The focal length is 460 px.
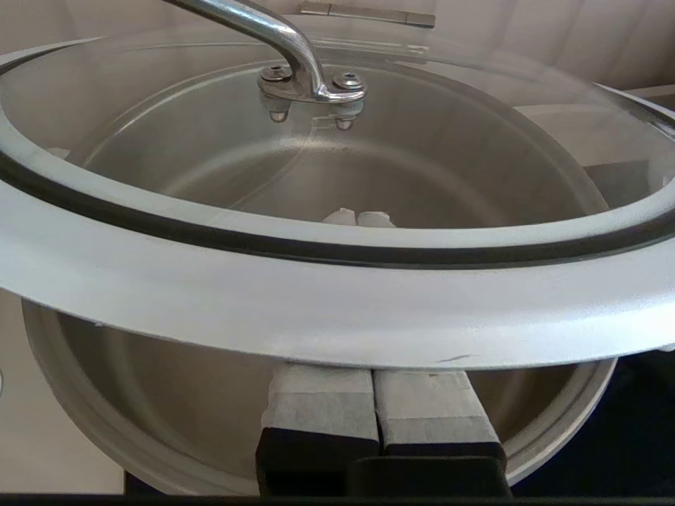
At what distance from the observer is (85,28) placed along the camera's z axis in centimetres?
33.7

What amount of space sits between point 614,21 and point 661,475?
394 millimetres

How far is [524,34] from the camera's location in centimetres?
43.4

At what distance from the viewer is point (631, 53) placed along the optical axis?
0.481 meters

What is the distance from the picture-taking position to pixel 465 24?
413mm

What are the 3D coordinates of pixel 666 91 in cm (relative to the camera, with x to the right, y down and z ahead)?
(34.8, -17.1, 50.1)

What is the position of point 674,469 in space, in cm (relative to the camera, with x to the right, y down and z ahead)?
(22.1, 14.3, 30.8)

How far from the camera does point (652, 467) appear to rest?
30.6 cm

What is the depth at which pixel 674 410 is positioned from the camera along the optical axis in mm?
335

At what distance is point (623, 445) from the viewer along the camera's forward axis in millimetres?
313

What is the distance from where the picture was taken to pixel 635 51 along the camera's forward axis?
478 millimetres

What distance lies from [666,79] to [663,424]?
15.13 inches

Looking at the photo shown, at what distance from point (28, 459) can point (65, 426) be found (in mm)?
27

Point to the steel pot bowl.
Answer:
(147, 393)
